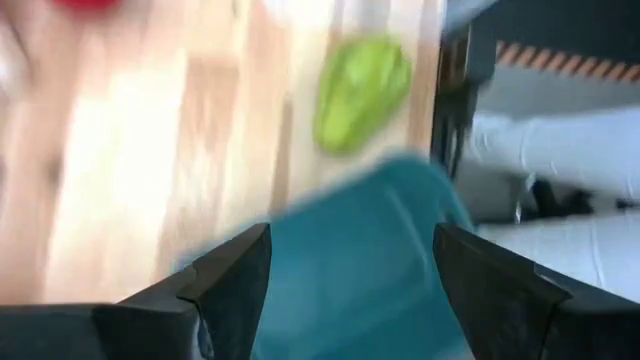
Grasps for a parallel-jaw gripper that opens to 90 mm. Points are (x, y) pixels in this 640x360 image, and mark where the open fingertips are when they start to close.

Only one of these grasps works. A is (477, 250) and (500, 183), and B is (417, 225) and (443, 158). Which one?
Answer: B

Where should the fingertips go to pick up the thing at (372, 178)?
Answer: [[358, 168], [454, 221]]

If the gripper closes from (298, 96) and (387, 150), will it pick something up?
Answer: No

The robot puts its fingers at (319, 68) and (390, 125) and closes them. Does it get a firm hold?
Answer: Yes

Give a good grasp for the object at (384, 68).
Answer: [[311, 72], [400, 125]]

